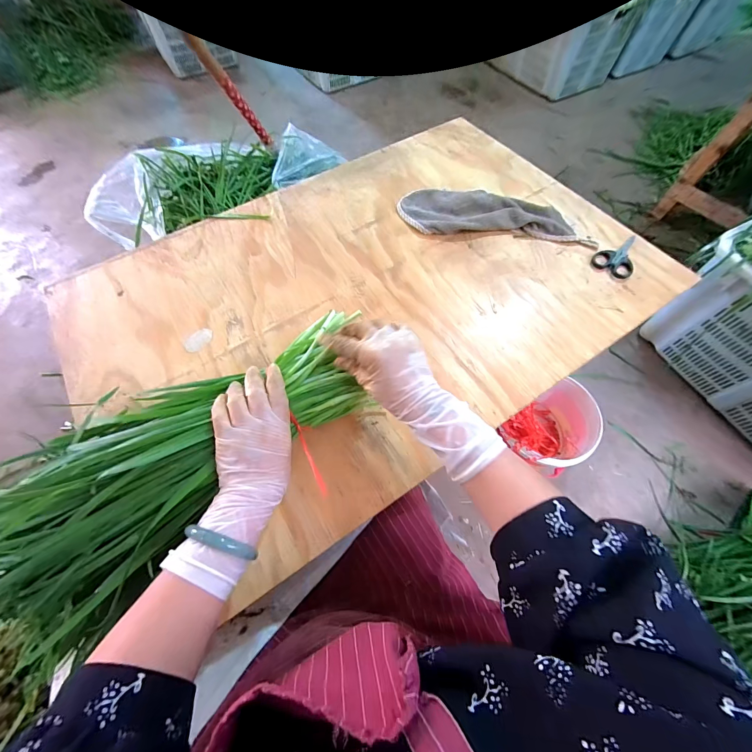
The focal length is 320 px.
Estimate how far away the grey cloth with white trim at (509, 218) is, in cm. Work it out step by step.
Opposite edges: (396, 206), (597, 248)
Physical size across the view ≈ 36.9 cm
Size in the image = √((597 - 396)² + (248 - 206)²) = 205 px
Distance = focal length · physical size / size in the image = 320 · 36.9 / 205 = 57.6 cm
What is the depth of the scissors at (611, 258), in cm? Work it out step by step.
Opposite edges: (590, 263), (632, 263)
Physical size across the view ≈ 7.3 cm
Size in the image = 632 - 590 = 42 px
Distance = focal length · physical size / size in the image = 320 · 7.3 / 42 = 55.6 cm
